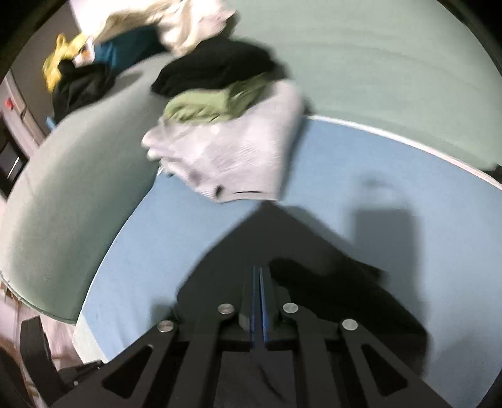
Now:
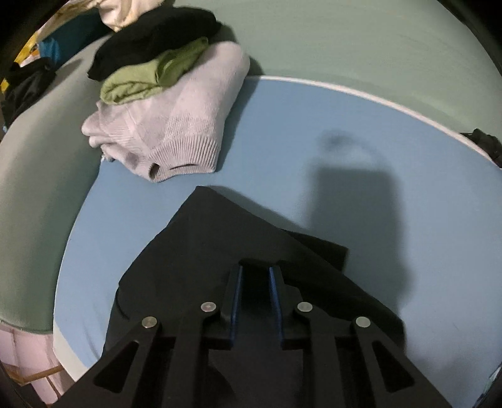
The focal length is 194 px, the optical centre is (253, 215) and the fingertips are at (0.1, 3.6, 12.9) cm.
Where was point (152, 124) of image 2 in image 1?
[222, 149]
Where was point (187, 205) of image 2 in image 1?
[247, 224]
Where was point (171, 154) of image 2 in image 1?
[238, 180]
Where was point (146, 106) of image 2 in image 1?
[214, 131]
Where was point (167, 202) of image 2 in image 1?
[227, 221]
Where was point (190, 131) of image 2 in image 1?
[259, 162]
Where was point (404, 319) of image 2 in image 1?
[429, 329]
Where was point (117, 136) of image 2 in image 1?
[184, 154]
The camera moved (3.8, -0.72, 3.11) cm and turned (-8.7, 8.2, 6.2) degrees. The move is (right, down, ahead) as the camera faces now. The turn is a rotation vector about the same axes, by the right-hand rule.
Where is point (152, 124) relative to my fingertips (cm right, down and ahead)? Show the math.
Match in image 1: (222, 149)
Lens distortion: too large to triangulate
Estimated depth ≈ 20.6 cm
Right of the camera ≈ -13.1 cm
Down from the camera ≈ -11.8 cm
From the fingertips = (right, down, depth) − fingertips = (-13.1, -11.8, 20.6) − (0.1, 3.6, 12.9) = (-13.2, -15.4, 7.7) cm
Between the fingers? no
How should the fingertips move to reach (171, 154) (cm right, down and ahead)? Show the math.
Match in image 1: (238, 180)
Lens distortion: too large to triangulate
Estimated depth ≈ 21.2 cm
Right of the camera ≈ -9.9 cm
Down from the camera ≈ -7.3 cm
From the fingertips = (right, down, depth) − fingertips = (-9.9, -7.3, 21.2) − (0.1, 3.6, 12.9) = (-10.0, -10.9, 8.3) cm
Between the fingers? no
